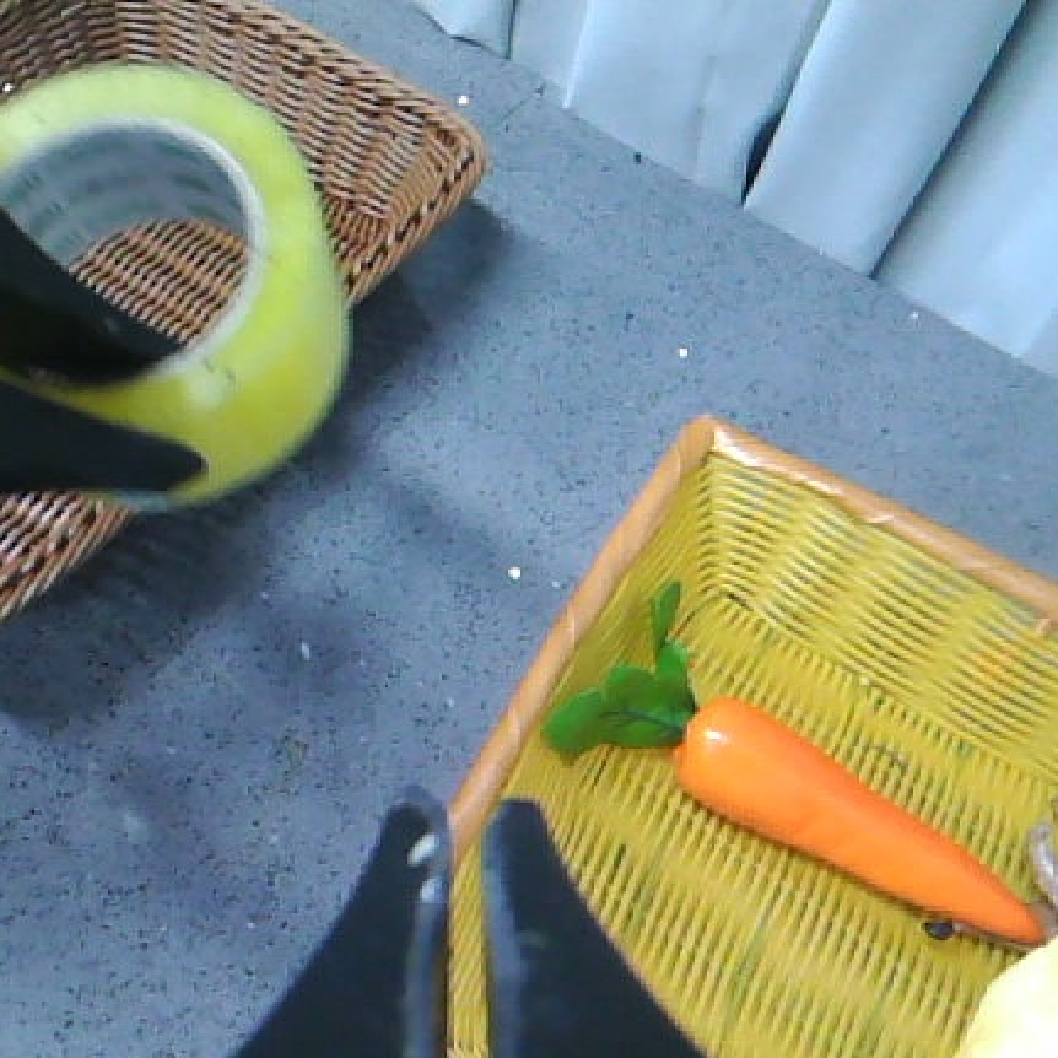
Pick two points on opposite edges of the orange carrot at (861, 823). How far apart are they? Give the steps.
True size ≈ 13.2 cm
Opposite edges: (685, 735), (1027, 906)
Size in the image = √((1027 - 685)² + (906 - 735)²) = 382 px
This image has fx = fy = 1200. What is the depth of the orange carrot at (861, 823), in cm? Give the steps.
Depth = focal length · true size / size in the image = 1200 · 13.2 / 382 = 41.5 cm
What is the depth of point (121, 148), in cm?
30.7
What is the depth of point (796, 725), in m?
0.48
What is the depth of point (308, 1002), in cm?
7.9
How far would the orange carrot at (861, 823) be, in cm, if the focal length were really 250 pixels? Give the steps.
Depth = focal length · true size / size in the image = 250 · 13.2 / 382 = 8.6 cm
